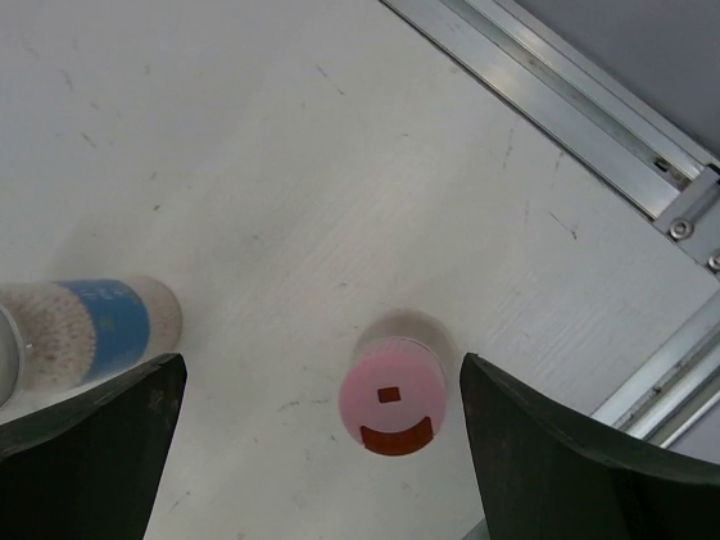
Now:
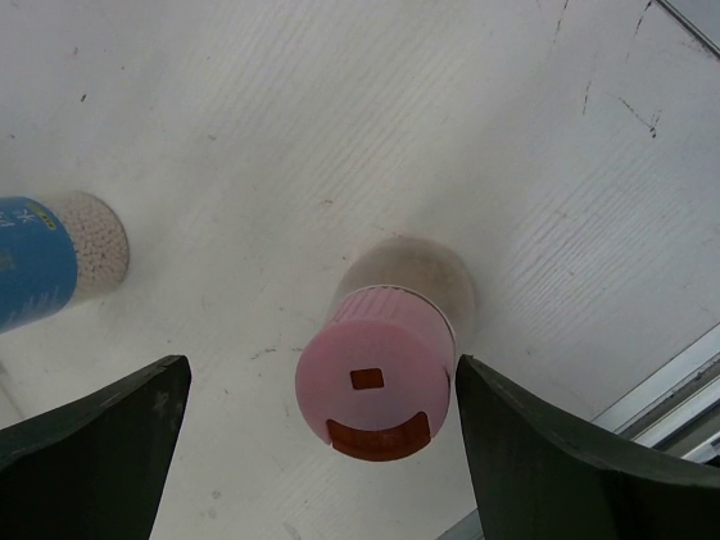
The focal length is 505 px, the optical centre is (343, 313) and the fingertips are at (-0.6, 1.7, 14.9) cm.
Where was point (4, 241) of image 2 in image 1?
[108, 310]
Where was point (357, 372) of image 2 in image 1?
[382, 390]
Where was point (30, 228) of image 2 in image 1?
[123, 301]
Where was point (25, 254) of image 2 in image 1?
[121, 320]
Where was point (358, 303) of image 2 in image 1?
[378, 347]
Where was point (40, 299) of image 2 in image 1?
[125, 355]
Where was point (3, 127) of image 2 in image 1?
[88, 228]
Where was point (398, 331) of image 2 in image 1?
[410, 360]
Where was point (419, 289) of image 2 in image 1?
[419, 340]
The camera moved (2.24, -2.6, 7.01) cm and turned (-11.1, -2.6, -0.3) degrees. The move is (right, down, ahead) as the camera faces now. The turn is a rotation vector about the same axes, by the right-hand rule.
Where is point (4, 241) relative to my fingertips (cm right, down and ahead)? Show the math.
Match in image 1: (108, 310)
Lens distortion: small
With the camera's turn undone = (108, 310) rotated by (11.1, 2.6, 0.3) degrees = (131, 211)
Disparity in x = 131 - 4 = 127 px
Pixels from centre = 131 - 343 = -212 px
Depth = (focal length * move right - pixels from centre * move ahead) / disparity = (505 * 2.24 - (-212) * 7.01) / 127 = (1131.2 - (-1486.12)) / 127 = 2617.32 / 127 = 20.6 cm
Right of the camera: about -14.0 cm
Down from the camera: about -3.0 cm
From the fingertips = (right, down, depth) - fingertips = (-14.0, -3.0, 20.6) - (-0.6, 1.7, 14.9) = (-13.4, -4.7, 5.7) cm
Between the fingers? no
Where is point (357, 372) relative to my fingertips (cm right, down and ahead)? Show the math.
Match in image 1: (382, 390)
Lens distortion: small
With the camera's turn undone = (382, 390) rotated by (11.1, 2.6, 0.3) degrees = (405, 292)
Disparity in y = 292 - 372 = -80 px
Pixels from centre = 292 - 313 = -21 px
Depth = (focal length * move down - pixels from centre * move ahead) / disparity = (505 * (-2.6) - (-21) * 7.01) / (-80) = (-1313 - (-147.21)) / (-80) = -1165.79 / (-80) = 14.6 cm
Right of the camera = (x - centre x) * depth / focal length = (357 - 343) * 14.6 / 505 = 0.4 cm
Down from the camera = (y - centre y) * depth / focal length = (372 - 313) * 14.6 / 505 = 1.7 cm
From the fingertips = (right, down, depth) - fingertips = (0.4, 1.7, 14.6) - (-0.6, 1.7, 14.9) = (1.0, 0.0, -0.3) cm
Between the fingers? yes
